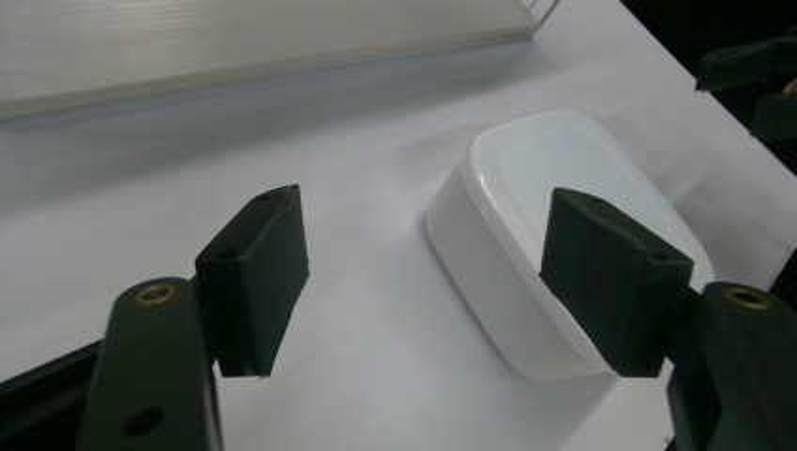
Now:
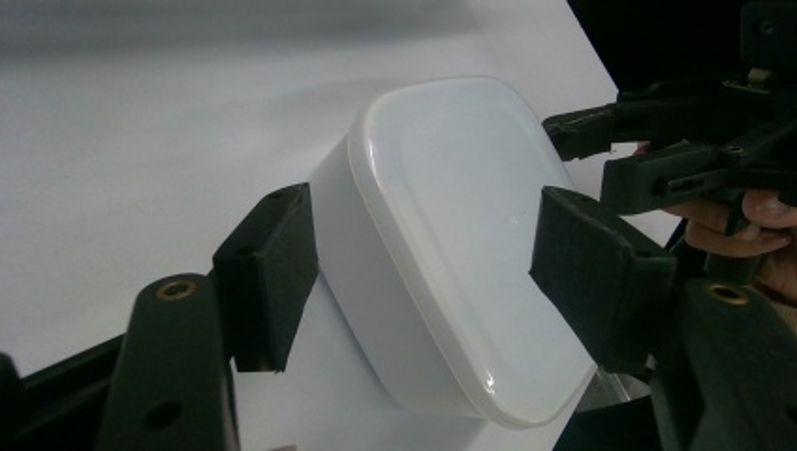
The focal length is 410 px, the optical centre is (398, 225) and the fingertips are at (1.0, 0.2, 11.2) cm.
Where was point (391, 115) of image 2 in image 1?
[492, 147]
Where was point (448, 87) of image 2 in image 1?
[534, 121]
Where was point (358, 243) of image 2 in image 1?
[477, 245]
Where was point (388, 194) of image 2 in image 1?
[499, 208]
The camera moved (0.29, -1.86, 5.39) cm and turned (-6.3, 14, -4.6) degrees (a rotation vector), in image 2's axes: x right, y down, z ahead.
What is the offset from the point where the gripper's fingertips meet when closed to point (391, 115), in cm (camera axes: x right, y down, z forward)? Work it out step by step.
Same point in image 1: (492, 147)
Lens distortion: small
With the camera's turn undone = (492, 147) rotated by (6.3, -14, 4.6) degrees = (399, 106)
Shift in y = 106 − 115 = -9 px, too small to triangulate
Depth by eye ≈ 13.4 cm
Right of the camera = (x − centre x) × depth ÷ focal length = (391 − 398) × 13.4 ÷ 410 = -0.2 cm
Down from the camera = (y − centre y) × depth ÷ focal length = (115 − 225) × 13.4 ÷ 410 = -3.6 cm
Offset = (right, down, depth) − fingertips = (-0.2, -3.6, 13.4) − (1.0, 0.2, 11.2) = (-1.2, -3.8, 2.2) cm
Is that point where the fingertips would close? no
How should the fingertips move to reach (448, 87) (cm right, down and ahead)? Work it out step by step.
Same point in image 1: (534, 121)
Lens distortion: small
With the camera's turn undone = (534, 121) rotated by (6.3, -14, 4.6) degrees = (441, 85)
Shift in x = 441 − 448 = -7 px, too small to triangulate
Depth by eye ≈ 16.0 cm
Right of the camera = (x − centre x) × depth ÷ focal length = (448 − 398) × 16.0 ÷ 410 = 2.0 cm
Down from the camera = (y − centre y) × depth ÷ focal length = (87 − 225) × 16.0 ÷ 410 = -5.4 cm
Offset = (right, down, depth) − fingertips = (2.0, -5.4, 16.0) − (1.0, 0.2, 11.2) = (1.0, -5.6, 4.8) cm
Is that point where the fingertips would close? no
